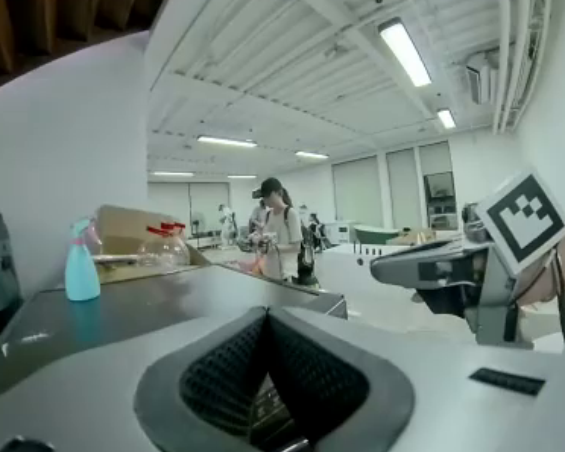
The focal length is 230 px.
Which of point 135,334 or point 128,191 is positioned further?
point 128,191

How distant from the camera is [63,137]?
1011mm

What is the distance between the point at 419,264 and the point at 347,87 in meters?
3.36

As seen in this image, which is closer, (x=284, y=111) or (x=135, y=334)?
(x=135, y=334)

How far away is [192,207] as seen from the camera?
503.0 cm

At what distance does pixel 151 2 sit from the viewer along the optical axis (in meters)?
1.02

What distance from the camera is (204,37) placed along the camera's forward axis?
62.54 inches

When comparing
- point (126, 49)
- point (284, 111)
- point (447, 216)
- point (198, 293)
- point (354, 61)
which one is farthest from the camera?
point (447, 216)

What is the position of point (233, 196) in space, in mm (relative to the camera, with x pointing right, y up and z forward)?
(-1141, 676, 5171)

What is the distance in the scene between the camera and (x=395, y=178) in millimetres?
4766

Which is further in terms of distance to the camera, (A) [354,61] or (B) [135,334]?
(A) [354,61]

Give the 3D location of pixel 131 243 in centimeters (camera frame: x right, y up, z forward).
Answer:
(-93.5, -13.0, 126.8)

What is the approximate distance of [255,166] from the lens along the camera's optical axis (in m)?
4.87

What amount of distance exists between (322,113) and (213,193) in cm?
306.4

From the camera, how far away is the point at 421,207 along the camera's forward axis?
4.68m

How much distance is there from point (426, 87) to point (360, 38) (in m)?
1.99

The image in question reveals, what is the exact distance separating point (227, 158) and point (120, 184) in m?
3.51

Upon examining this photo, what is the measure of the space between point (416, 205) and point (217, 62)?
4758mm

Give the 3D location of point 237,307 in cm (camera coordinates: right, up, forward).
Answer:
(-8.6, -16.2, 44.1)

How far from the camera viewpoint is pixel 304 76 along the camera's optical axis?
8.148 feet

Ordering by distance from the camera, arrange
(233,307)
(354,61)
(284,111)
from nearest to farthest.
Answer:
(233,307) → (354,61) → (284,111)

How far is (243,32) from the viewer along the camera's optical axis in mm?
1626

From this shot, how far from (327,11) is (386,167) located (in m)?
3.97
